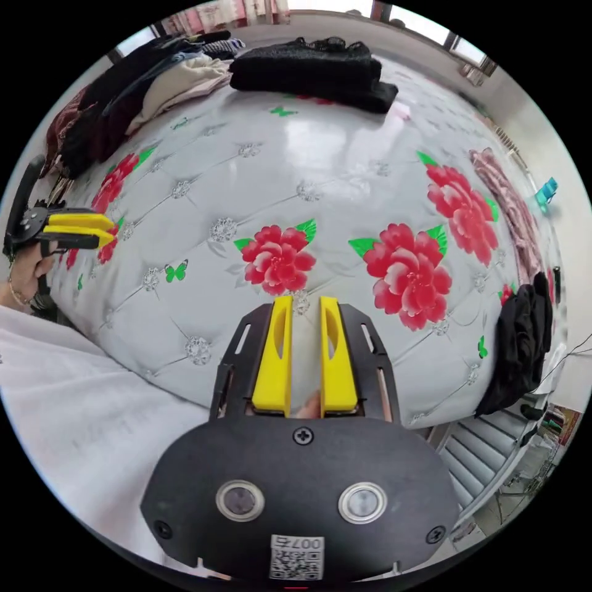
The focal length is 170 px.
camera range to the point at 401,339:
7 in
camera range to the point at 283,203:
8 in
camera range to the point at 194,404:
7 in
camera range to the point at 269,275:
8 in
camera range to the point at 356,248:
8 in
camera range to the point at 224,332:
7 in
